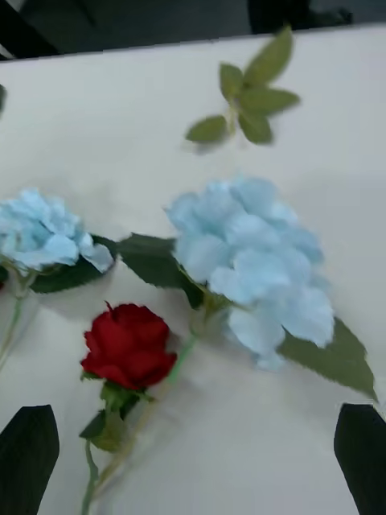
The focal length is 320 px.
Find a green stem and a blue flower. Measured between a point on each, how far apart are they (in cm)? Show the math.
Green stem: at (94, 475), depth ≈ 27.2 cm
Blue flower: at (243, 242), depth ≈ 17.1 cm
Difference across the image ≈ 22.7 cm
Depth difference = 27.2 - 17.1 = 10.1 cm
Total distance = √(difference across the image² + depth difference²) = √(22.7² + 10.1²) = 24.8 cm
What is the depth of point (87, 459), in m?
0.30
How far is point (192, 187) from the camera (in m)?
0.34
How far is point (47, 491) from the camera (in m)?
0.31
